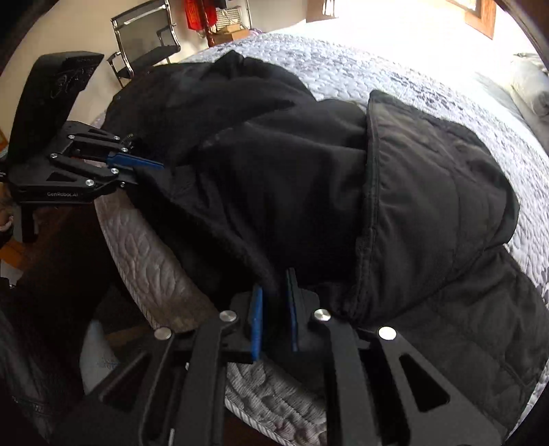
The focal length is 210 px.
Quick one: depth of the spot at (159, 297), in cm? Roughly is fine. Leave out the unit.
15
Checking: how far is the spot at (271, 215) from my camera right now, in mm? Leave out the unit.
128
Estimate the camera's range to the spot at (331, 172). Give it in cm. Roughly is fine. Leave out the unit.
12
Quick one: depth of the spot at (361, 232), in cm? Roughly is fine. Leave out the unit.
10
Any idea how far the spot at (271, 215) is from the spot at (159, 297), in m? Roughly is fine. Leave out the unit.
0.12
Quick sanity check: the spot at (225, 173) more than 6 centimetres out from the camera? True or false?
true
